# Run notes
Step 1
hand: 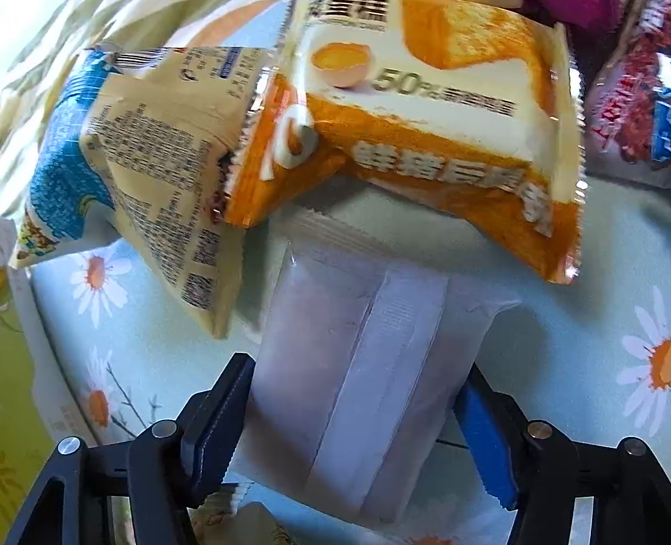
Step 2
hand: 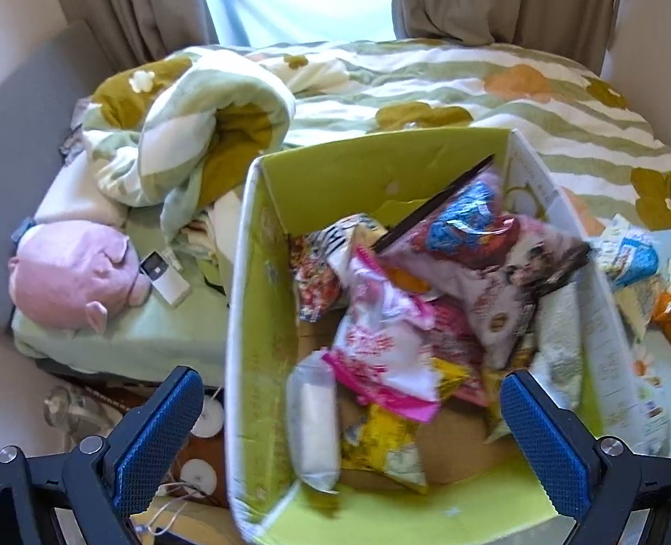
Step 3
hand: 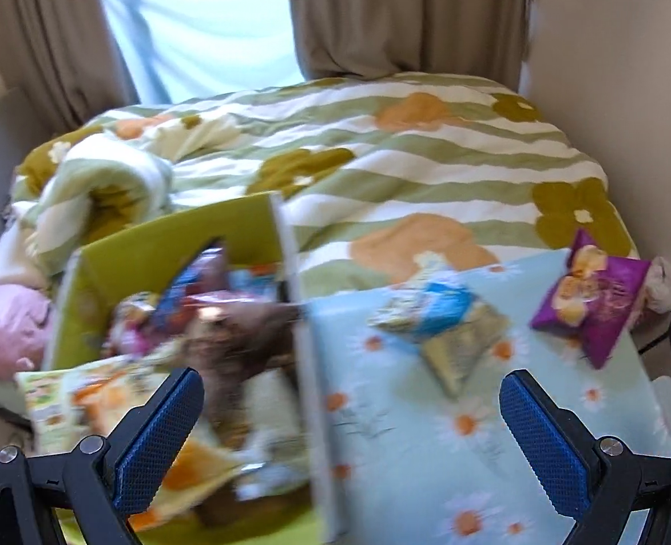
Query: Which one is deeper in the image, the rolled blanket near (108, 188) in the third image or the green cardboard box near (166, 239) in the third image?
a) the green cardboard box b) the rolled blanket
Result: b) the rolled blanket
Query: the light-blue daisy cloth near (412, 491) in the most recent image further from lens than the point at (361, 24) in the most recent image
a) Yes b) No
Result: b) No
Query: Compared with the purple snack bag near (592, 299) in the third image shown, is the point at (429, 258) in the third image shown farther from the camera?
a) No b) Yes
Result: b) Yes
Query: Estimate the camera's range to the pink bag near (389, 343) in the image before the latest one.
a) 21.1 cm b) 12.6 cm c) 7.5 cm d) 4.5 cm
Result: a) 21.1 cm
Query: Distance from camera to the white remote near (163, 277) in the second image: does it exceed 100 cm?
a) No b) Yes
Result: a) No
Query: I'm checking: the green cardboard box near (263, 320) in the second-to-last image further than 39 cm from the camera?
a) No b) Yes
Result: a) No
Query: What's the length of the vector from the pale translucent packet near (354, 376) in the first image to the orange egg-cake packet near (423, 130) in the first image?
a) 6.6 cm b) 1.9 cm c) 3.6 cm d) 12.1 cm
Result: a) 6.6 cm
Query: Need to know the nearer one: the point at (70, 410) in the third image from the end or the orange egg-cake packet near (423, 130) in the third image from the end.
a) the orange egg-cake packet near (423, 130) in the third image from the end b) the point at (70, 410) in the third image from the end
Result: a) the orange egg-cake packet near (423, 130) in the third image from the end
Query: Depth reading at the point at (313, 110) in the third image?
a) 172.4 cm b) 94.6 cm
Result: b) 94.6 cm
